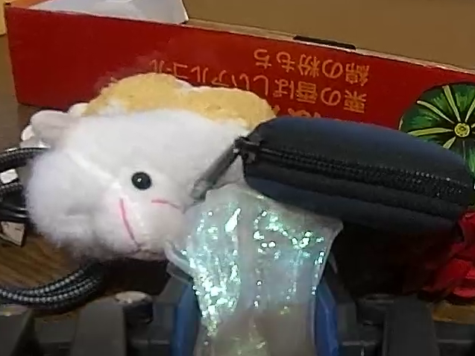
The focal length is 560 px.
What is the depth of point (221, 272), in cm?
13.1
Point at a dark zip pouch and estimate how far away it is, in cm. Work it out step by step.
Position in the image: (384, 178)
Edges: (332, 216), (353, 122)
Apparent size = sqrt((353 - 332)**2 + (216 - 122)**2) = 96 px
Actual size ~ 2.6 cm
Distance from the camera = focal length * actual size / apparent size = 560 * 2.6 / 96 = 15.2 cm
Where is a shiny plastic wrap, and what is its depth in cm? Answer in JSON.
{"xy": [251, 252], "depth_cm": 13.4}
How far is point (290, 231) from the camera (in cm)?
14.0
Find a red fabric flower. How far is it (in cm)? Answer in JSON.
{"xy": [462, 269], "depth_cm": 19.2}
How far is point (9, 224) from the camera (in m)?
0.23
